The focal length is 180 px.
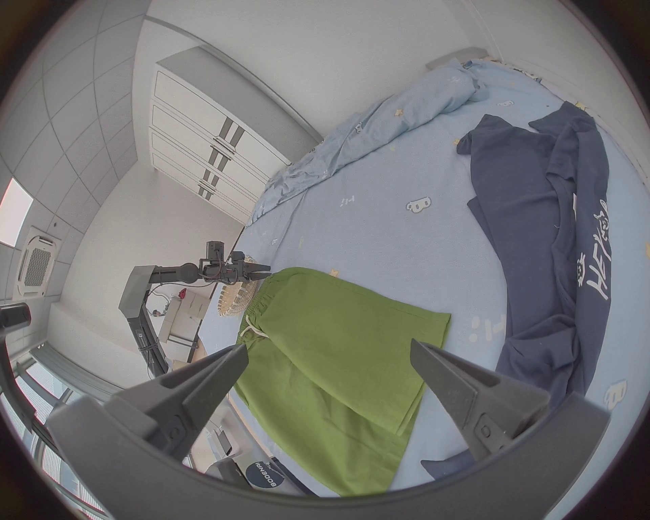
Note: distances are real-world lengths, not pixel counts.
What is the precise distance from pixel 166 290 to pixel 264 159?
2891mm

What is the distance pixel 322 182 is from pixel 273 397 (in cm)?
75.3

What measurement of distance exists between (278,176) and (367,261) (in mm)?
1203

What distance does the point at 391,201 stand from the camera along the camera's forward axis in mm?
373

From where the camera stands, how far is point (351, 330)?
0.865 feet

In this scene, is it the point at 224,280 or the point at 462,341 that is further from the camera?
the point at 224,280

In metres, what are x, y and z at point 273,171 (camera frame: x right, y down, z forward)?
(-0.468, -0.814, 1.466)

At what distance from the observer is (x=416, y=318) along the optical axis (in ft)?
0.720

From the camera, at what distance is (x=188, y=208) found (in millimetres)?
2130

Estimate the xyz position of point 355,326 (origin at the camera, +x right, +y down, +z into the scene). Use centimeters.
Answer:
(5.0, 10.4, 26.7)

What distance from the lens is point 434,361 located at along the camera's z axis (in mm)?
66

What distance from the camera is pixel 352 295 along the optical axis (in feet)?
1.034

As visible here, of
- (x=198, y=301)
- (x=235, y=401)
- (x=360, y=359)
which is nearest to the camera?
(x=360, y=359)

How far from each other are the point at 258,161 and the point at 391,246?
1.545 metres

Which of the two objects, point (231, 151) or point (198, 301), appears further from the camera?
point (198, 301)

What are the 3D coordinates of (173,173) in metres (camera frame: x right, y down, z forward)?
(-1.944, -1.125, 1.683)

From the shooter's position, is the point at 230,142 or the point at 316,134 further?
the point at 316,134

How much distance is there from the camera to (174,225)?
2085 millimetres

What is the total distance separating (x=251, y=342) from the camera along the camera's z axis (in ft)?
1.449

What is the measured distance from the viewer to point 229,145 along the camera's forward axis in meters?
1.251

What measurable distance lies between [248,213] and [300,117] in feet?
4.517

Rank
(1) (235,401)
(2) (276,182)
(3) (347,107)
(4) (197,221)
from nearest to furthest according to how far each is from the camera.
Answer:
(1) (235,401)
(2) (276,182)
(3) (347,107)
(4) (197,221)

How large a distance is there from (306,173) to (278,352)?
0.750 m
